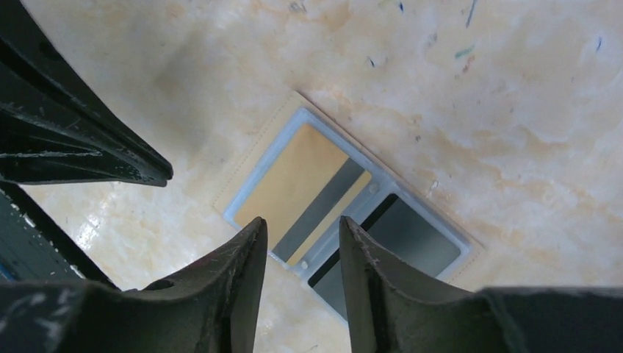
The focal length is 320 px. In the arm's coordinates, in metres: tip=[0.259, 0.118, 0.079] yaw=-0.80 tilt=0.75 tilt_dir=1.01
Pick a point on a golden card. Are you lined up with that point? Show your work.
Golden card: at (294, 181)
Where the gripper would land if lowered straight down: (323, 198)
Error right in the image ~ -0.019 m
Error up in the image ~ 0.010 m
Image right, in the arm's axes = (cos(yaw), sin(yaw)) = (cos(-0.80), sin(-0.80)) = (0.697, -0.717)
Image up, in the arm's axes = (-sin(yaw), cos(yaw)) = (0.717, 0.697)
Move = error right * image right + error up * image up = -0.019 * (0.697, -0.717) + 0.010 * (0.717, 0.697) = (-0.006, 0.021) m
Goal = tip + move = (0.259, 0.118) + (-0.006, 0.021) = (0.253, 0.139) m
Distance to move = sqrt((-0.006)**2 + 0.021**2) = 0.022 m
Lined up (within 0.02 m)? 0.022 >= 0.02, so no
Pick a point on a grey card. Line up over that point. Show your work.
Grey card: at (408, 238)
Where the gripper would land if lowered straight down: (323, 198)
Error right in the image ~ 0.053 m
Error up in the image ~ -0.022 m
Image right, in the arm's axes = (cos(yaw), sin(yaw)) = (cos(-0.80), sin(-0.80)) = (0.697, -0.717)
Image up, in the arm's axes = (-sin(yaw), cos(yaw)) = (0.717, 0.697)
Move = error right * image right + error up * image up = 0.053 * (0.697, -0.717) + (-0.022) * (0.717, 0.697) = (0.021, -0.053) m
Goal = tip + move = (0.259, 0.118) + (0.021, -0.053) = (0.280, 0.065) m
Distance to move = sqrt(0.021**2 + (-0.053)**2) = 0.057 m
Already lined up (within 0.02 m)? 0.057 >= 0.02, so no
